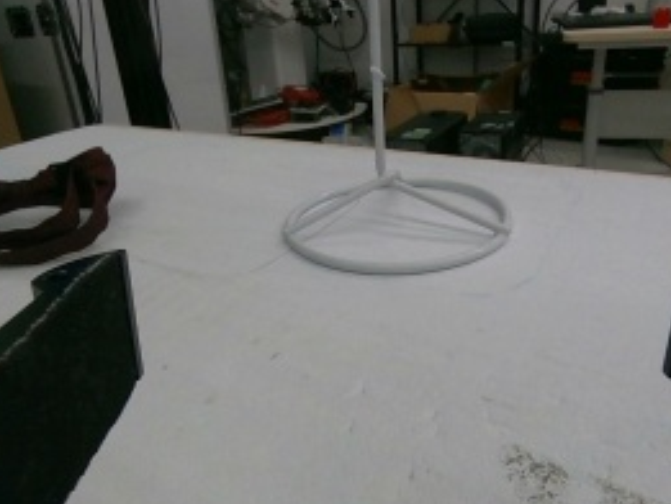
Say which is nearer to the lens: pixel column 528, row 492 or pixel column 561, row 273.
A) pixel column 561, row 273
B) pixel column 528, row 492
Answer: B
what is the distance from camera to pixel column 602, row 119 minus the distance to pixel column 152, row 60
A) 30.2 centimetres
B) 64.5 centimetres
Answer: A
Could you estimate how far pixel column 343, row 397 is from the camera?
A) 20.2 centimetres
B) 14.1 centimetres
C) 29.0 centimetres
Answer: A
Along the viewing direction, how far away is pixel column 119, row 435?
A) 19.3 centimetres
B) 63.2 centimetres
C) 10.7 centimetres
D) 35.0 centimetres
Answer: A
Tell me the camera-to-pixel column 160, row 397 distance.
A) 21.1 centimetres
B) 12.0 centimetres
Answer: A
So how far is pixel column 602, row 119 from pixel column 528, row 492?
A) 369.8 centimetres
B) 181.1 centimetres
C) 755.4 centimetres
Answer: B
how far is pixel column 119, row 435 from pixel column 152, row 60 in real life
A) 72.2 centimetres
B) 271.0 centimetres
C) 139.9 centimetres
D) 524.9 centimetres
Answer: C
